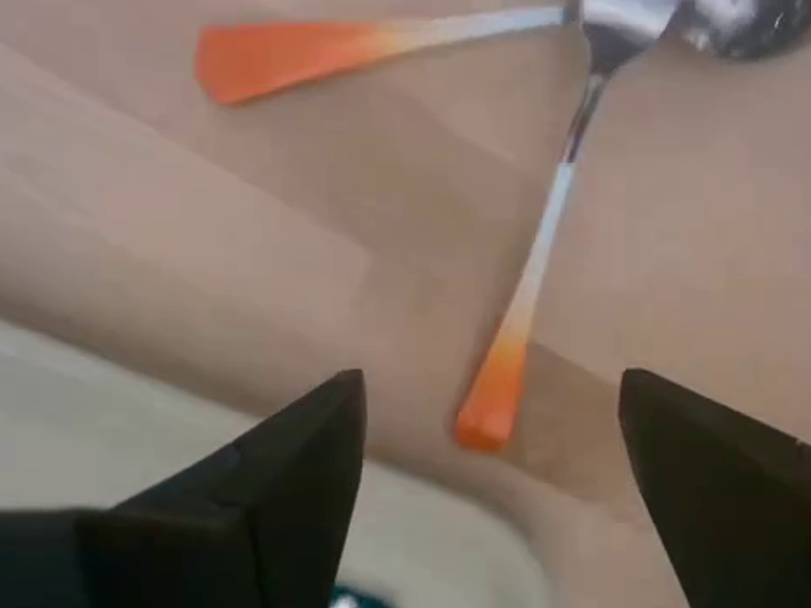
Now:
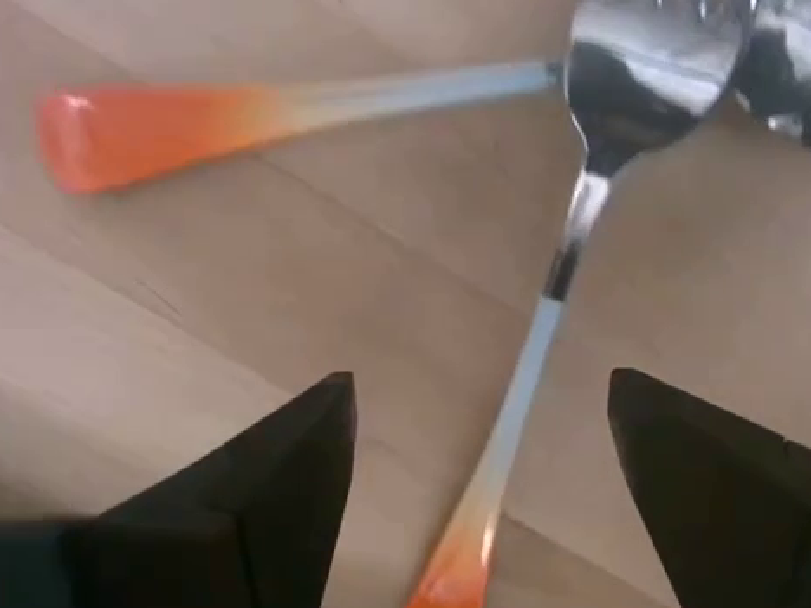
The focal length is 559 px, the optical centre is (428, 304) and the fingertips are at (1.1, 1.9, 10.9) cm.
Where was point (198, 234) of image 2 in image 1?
[311, 134]
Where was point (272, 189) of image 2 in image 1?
[369, 101]
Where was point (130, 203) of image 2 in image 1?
[264, 111]
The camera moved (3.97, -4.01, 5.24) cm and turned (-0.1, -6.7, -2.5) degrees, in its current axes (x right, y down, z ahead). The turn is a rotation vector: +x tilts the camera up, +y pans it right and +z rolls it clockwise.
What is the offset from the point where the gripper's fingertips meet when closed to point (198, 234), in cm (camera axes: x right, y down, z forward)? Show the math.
Match in image 1: (311, 134)
Lens distortion: small
With the camera's turn undone = (311, 134) rotated by (0.1, 6.7, 2.5) degrees = (385, 132)
Shift in x = 385 − 198 = 187 px
Pixels from centre = 385 − 428 = -43 px
Depth = (focal length × move right − pixels from centre × move ahead) / shift = (559 × 3.97 − (-43) × 5.24) / 187 = (2219.23 − (-225.32)) / 187 = 2444.55 / 187 = 13.1 cm
Right of the camera = (x − centre x) × depth / focal length = (198 − 428) × 13.1 / 559 = -5.4 cm
Down from the camera = (y − centre y) × depth / focal length = (234 − 304) × 13.1 / 559 = -1.6 cm
Offset = (right, down, depth) − fingertips = (-5.4, -1.6, 13.1) − (1.1, 1.9, 10.9) = (-6.5, -3.5, 2.2) cm
Between the fingers? no
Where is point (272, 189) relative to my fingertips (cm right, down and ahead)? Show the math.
Match in image 1: (369, 101)
Lens distortion: small
With the camera's turn undone = (369, 101) rotated by (0.1, 6.7, 2.5) degrees = (443, 100)
Shift in x = 443 − 272 = 171 px
Pixels from centre = 443 − 428 = 15 px
Depth = (focal length × move right − pixels from centre × move ahead) / shift = (559 × 3.97 − 15 × 5.24) / 171 = (2219.23 − 78.6) / 171 = 2140.63 / 171 = 12.5 cm
Right of the camera = (x − centre x) × depth / focal length = (272 − 428) × 12.5 / 559 = -3.5 cm
Down from the camera = (y − centre y) × depth / focal length = (189 − 304) × 12.5 / 559 = -2.6 cm
Offset = (right, down, depth) − fingertips = (-3.5, -2.6, 12.5) − (1.1, 1.9, 10.9) = (-4.6, -4.5, 1.6) cm
Between the fingers? no
